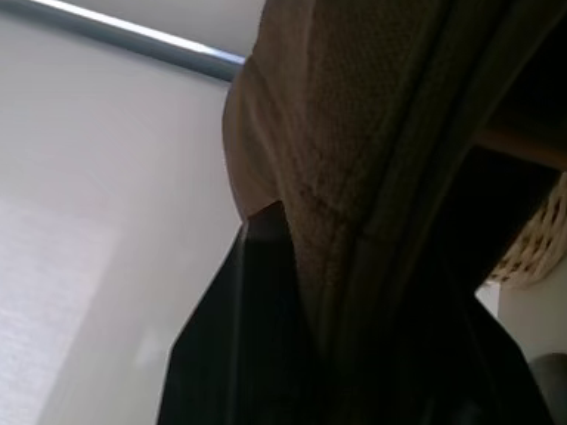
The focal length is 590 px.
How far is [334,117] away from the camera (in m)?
0.06

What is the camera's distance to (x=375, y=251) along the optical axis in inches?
2.46

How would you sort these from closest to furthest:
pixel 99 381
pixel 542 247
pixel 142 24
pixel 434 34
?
pixel 434 34
pixel 542 247
pixel 99 381
pixel 142 24

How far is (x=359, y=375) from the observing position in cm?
7.0

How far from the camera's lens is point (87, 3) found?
859 mm

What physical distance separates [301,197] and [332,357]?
1.9cm

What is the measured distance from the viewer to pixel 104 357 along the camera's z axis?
26.39 inches

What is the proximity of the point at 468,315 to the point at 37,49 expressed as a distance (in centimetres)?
85.8

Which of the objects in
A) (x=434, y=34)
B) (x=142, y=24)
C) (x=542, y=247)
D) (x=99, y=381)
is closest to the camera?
(x=434, y=34)

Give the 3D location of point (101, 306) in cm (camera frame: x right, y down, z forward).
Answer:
(-21.6, 11.0, 68.9)

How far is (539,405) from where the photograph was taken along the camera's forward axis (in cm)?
6.0

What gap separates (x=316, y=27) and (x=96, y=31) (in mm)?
835

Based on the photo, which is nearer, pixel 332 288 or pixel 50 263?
pixel 332 288

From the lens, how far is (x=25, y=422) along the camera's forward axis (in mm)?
632

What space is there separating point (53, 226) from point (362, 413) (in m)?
0.71

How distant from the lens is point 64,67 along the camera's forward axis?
31.54 inches

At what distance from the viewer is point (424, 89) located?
5.7 centimetres

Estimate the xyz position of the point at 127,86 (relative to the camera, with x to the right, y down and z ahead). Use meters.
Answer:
(-0.219, -0.178, 0.804)

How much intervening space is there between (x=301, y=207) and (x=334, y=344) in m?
0.02

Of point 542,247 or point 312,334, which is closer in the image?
point 312,334

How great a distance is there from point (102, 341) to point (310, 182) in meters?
0.66

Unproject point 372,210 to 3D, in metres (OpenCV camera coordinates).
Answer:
(0.009, 0.000, 0.061)

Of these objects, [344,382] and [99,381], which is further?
[99,381]
